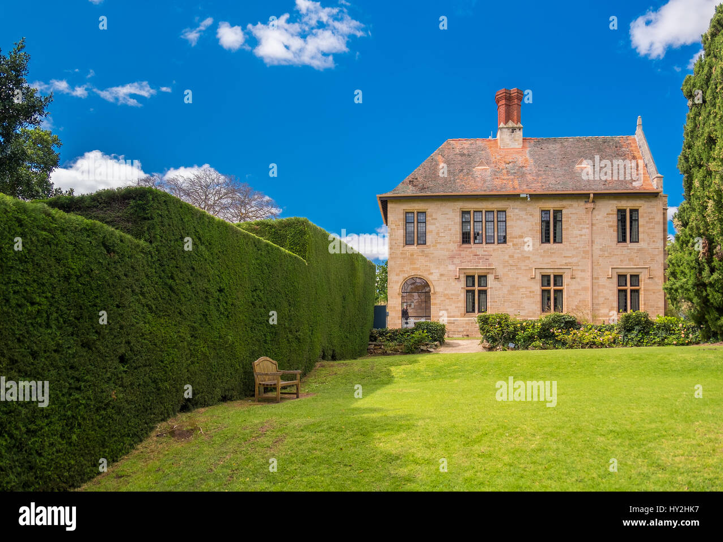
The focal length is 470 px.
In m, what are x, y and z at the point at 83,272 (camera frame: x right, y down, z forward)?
(-3.61, 0.02, 6.05)

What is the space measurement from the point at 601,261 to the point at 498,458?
2396 cm

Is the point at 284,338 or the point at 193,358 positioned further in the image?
the point at 284,338

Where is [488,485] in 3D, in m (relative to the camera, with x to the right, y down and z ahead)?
(1.52, 2.56, 5.57)

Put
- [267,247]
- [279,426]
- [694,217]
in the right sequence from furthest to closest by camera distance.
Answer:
[694,217] → [267,247] → [279,426]

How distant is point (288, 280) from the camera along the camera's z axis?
13.4 m

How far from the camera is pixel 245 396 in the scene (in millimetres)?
11118

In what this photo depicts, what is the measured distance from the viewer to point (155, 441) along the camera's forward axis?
23.7 ft

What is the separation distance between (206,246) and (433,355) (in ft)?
34.9

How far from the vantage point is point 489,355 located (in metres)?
16.2

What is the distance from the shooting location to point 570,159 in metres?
29.1

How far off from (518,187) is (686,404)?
66.6 ft

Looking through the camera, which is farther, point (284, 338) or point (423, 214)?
point (423, 214)

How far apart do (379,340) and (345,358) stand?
435cm

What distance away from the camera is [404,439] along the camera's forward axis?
23.2ft

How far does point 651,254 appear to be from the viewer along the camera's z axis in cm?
2681

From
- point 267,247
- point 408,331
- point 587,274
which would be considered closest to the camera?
point 267,247

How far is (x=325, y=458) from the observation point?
6411 mm

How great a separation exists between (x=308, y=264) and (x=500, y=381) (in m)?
6.82

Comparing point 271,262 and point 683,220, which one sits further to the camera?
point 683,220

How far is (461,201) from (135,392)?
2324cm

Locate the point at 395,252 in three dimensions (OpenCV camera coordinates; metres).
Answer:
(2.00, -1.08, 27.42)

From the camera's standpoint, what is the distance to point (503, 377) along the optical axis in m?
13.8
